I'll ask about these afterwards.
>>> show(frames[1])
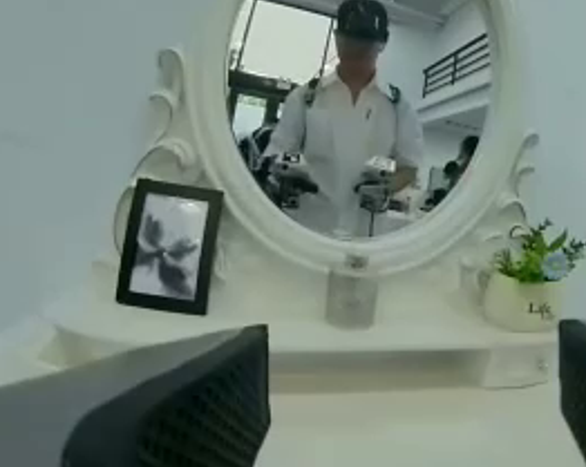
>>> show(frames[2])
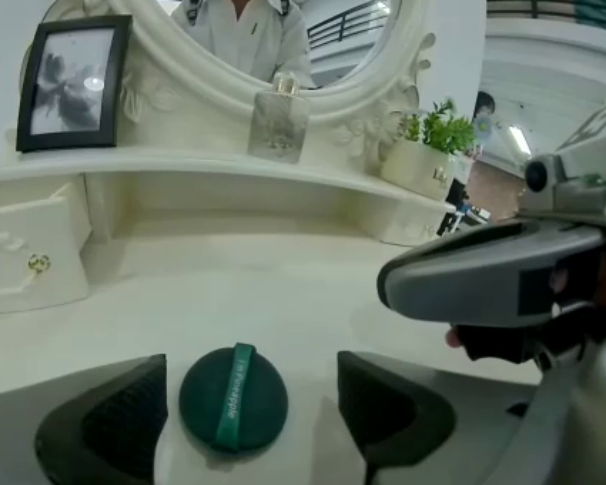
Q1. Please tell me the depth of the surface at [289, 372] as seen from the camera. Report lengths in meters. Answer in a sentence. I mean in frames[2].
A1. Seen from the camera, the surface at [289, 372] lies at a depth of 0.122 m.

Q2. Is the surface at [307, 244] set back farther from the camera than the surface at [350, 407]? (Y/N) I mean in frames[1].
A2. Y.

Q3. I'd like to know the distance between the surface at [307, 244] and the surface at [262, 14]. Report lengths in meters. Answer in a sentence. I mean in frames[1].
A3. The distance separating the surface at [307, 244] and the surface at [262, 14] is roughly 0.366 m.

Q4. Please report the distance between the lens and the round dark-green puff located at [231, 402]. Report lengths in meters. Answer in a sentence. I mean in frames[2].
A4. Relative to the camera, the round dark-green puff located at [231, 402] sits at a depth of 0.077 m.

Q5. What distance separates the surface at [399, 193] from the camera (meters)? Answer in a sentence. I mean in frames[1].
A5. Looking through the camera, the surface at [399, 193] is about 0.536 m away.

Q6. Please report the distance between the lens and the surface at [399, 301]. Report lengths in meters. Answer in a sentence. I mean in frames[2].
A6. The estimated depth of the surface at [399, 301] from the camera is 0.100 m.

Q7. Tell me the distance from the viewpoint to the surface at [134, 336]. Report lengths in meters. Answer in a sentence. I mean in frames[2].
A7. Looking through the camera, the surface at [134, 336] is about 0.101 m away.

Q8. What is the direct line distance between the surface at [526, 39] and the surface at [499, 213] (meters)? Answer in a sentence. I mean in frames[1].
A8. The straight-line distance between the surface at [526, 39] and the surface at [499, 213] is 0.343 m.

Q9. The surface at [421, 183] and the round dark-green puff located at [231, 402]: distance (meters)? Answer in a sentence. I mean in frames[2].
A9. The estimated distance from the round dark-green puff located at [231, 402] to the surface at [421, 183] is 0.387 m.

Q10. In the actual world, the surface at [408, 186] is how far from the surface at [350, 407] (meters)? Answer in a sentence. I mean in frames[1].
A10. A straight line from the surface at [408, 186] to the surface at [350, 407] would be 0.343 m long.

